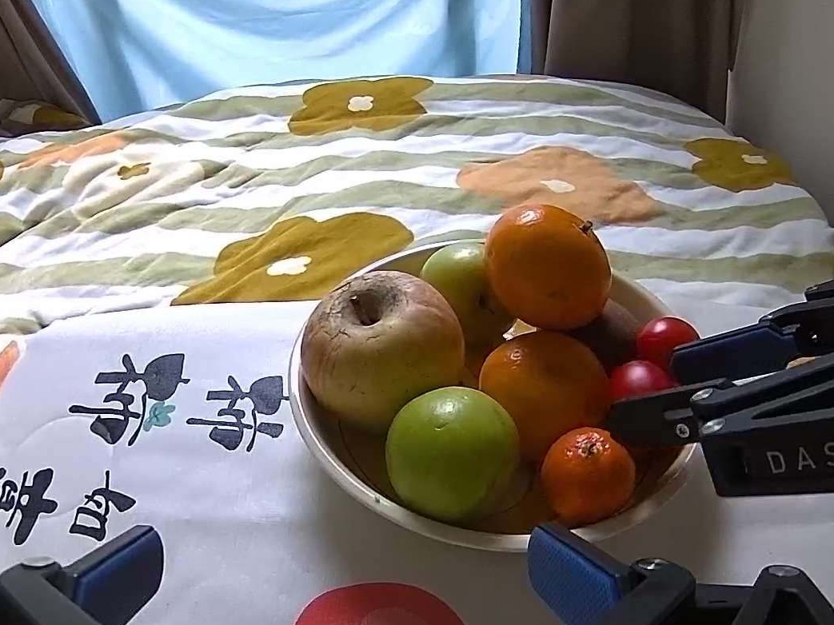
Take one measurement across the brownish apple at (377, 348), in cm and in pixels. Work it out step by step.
True span ≈ 7.0 cm
Opposite edges: (311, 391), (448, 303)
Span in the image = √((448 - 311)² + (391 - 303)²) = 163 px
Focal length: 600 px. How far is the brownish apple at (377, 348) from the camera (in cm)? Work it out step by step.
Depth = focal length · true span / span in the image = 600 · 7.0 / 163 = 25.8 cm
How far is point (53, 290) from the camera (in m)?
0.782
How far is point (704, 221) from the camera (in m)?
0.720
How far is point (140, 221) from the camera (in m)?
0.878
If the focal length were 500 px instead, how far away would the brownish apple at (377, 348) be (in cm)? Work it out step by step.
Depth = focal length · true span / span in the image = 500 · 7.0 / 163 = 21.5 cm
